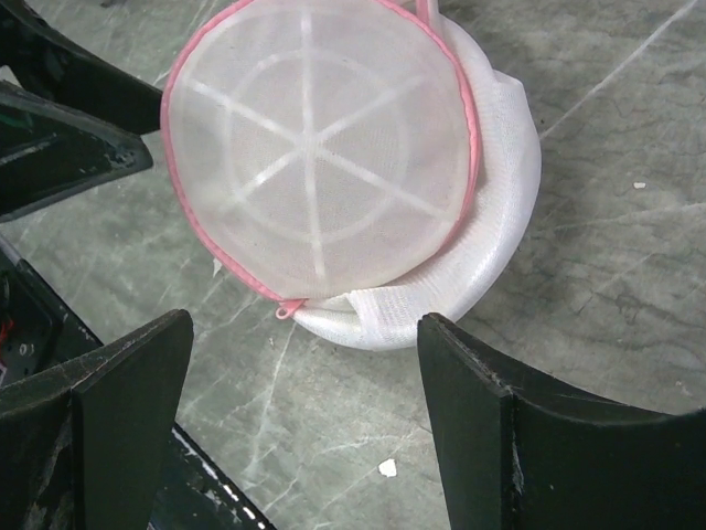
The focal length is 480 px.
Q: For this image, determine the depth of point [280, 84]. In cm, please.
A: 22.0 centimetres.
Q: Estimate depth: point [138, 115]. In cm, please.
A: 24.7 centimetres.
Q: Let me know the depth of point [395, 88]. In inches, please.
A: 8.5 inches.
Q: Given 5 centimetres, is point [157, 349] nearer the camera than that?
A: No.
